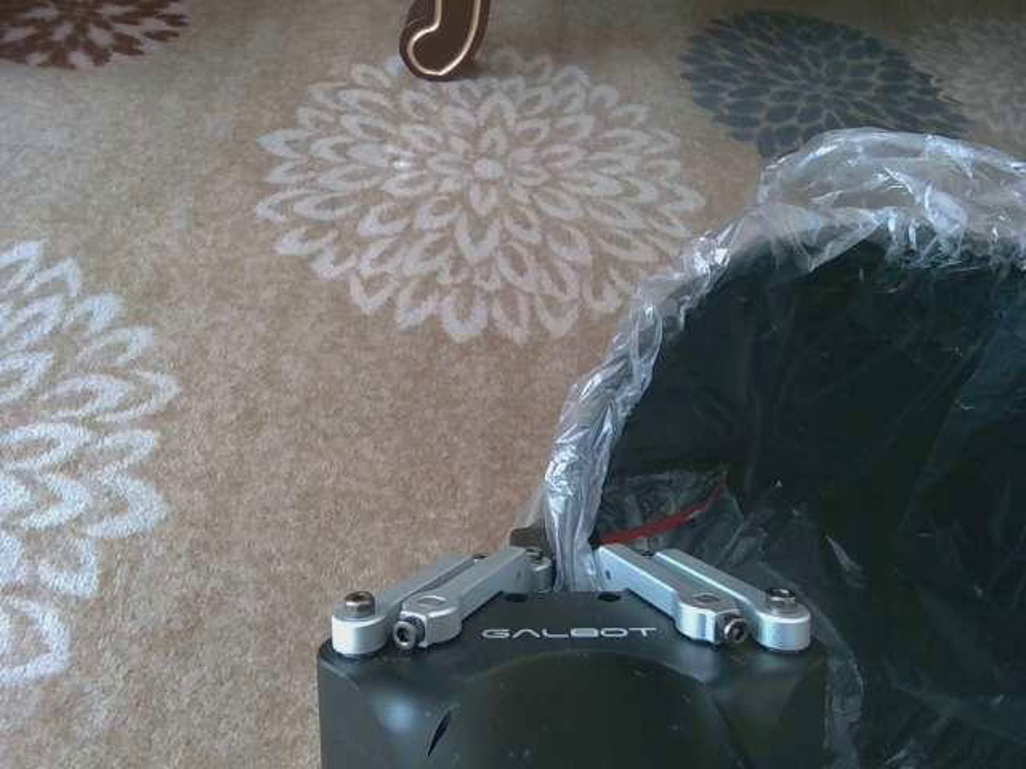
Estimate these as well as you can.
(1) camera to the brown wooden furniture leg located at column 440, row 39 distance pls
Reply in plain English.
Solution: That's 67.9 centimeters.
